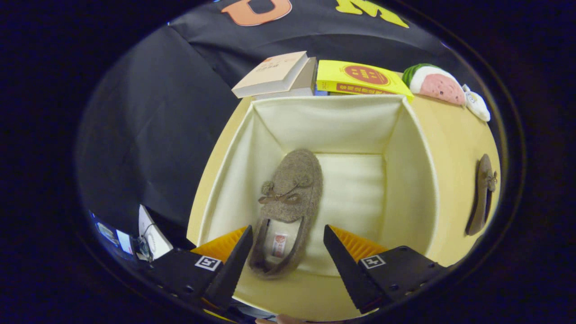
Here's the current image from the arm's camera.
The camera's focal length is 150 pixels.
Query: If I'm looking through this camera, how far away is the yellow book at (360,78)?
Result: Roughly 284 millimeters
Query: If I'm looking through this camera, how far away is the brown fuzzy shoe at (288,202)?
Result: Roughly 198 millimeters
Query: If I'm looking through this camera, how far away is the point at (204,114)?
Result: Roughly 665 millimeters
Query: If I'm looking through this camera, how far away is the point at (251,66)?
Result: Roughly 594 millimeters
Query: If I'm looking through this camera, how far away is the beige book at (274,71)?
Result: Roughly 319 millimeters
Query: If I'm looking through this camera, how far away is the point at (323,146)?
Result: Roughly 240 millimeters
